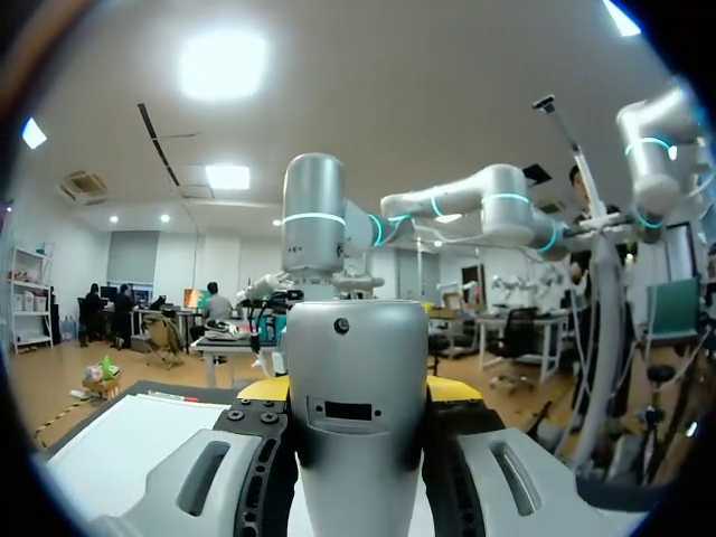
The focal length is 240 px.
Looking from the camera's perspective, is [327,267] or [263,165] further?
[263,165]

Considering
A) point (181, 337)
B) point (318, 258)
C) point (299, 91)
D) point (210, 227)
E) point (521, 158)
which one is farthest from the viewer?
point (210, 227)

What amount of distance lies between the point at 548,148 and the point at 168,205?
5.48 meters

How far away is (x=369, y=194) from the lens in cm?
342.3

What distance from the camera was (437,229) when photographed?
179.19 inches

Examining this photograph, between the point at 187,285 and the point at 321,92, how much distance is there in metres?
4.32

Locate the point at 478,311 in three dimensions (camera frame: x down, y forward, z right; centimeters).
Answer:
(70.4, 439.1, 232.3)

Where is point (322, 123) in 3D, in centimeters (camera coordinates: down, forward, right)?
(-145.5, 188.5, -38.9)

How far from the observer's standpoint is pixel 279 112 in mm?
1656

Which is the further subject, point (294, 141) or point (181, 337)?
point (181, 337)

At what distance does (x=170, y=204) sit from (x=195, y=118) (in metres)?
2.18

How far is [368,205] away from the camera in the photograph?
3.81 m

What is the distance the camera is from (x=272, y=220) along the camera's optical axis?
413.0 centimetres

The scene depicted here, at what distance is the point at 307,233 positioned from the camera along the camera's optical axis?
12.63 inches

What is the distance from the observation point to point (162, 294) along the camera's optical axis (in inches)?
139.45

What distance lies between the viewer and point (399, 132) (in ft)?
6.62

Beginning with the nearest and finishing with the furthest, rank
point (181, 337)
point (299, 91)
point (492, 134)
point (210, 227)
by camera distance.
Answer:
point (299, 91), point (492, 134), point (181, 337), point (210, 227)

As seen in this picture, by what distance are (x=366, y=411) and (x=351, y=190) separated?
3510 millimetres

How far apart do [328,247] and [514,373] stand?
3.13 m

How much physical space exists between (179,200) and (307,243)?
4011mm

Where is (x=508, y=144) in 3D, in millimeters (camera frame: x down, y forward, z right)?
(-1423, 1907, 1555)

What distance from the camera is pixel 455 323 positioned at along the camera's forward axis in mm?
4331

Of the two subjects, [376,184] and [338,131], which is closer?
[338,131]
